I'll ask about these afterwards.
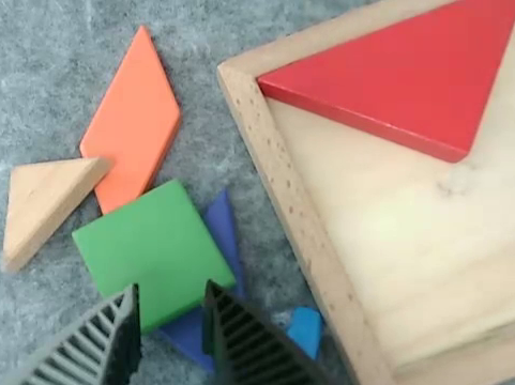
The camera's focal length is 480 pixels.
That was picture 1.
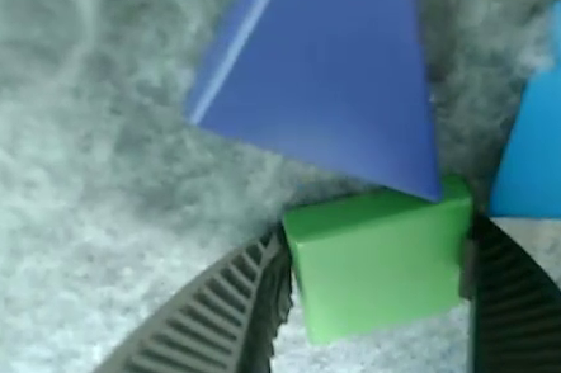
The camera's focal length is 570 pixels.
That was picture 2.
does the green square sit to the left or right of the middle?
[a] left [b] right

b

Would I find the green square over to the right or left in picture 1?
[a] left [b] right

a

